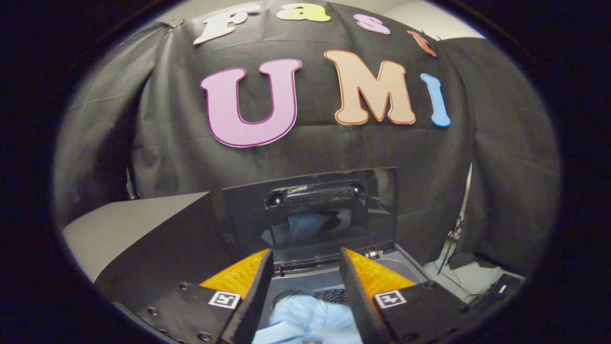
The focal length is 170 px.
how far away is pixel (289, 261) from the camera in this shot
A) 339 mm B) 165 mm

A

what depth is the grey washing machine at (391, 265) at
A) 309 mm B) 487 mm C) 196 mm D) 124 mm

A

Could you work out the distance between pixel (318, 242) and pixel (370, 137)?
A) 388 mm B) 632 mm

A

How far into the scene is pixel (390, 112), counting from the camera?
A) 105 mm B) 48 mm C) 499 mm D) 229 mm

C

Compute the depth of pixel (310, 67) in camera coordinates.
A) 202 mm B) 92 mm C) 442 mm D) 42 mm

C

Which lies at the greater depth: pixel (318, 242) or pixel (370, 137)?
A) pixel (318, 242) B) pixel (370, 137)

B

